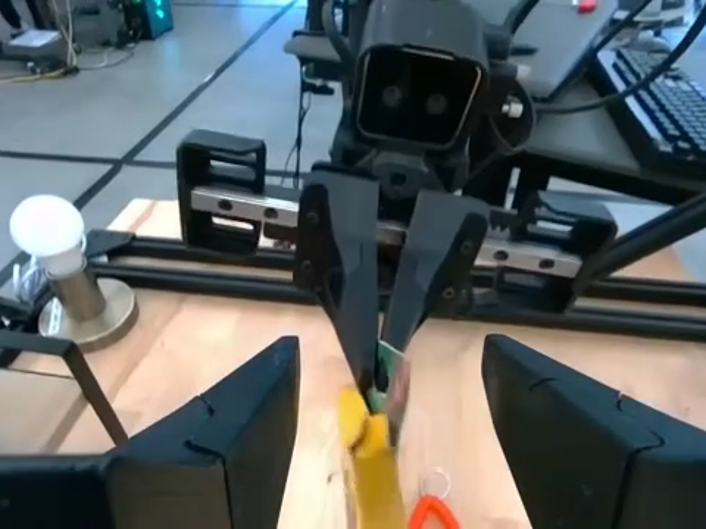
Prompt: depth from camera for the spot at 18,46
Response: 3.484m

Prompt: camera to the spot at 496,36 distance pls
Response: 0.179m

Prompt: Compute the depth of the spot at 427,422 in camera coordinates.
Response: 0.421m

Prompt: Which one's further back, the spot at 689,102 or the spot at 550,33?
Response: The spot at 550,33

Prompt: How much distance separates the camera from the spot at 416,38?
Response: 0.172m

